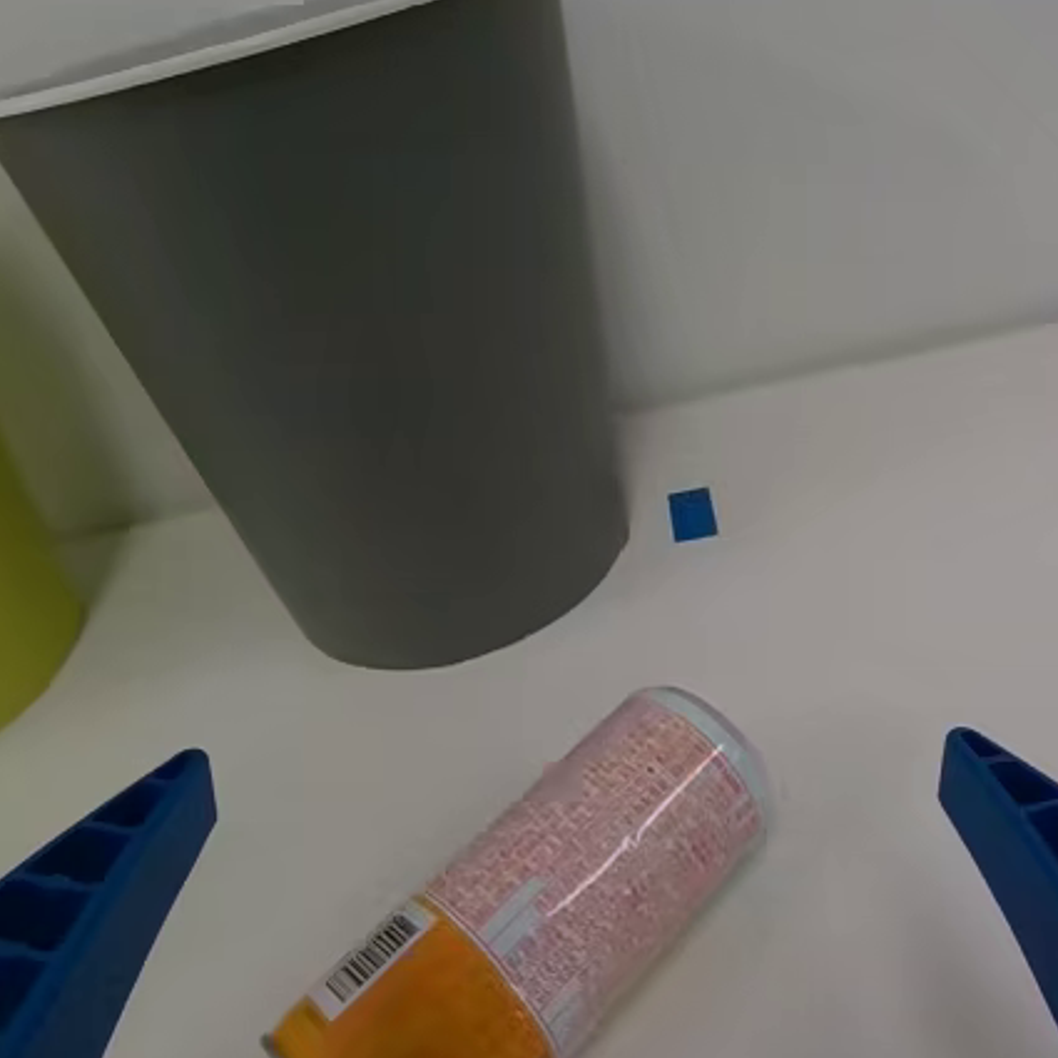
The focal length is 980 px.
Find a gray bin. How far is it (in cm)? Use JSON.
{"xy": [359, 334], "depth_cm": 30.1}
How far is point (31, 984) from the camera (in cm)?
10.0
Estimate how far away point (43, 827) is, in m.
0.35
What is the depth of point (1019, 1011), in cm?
23.0
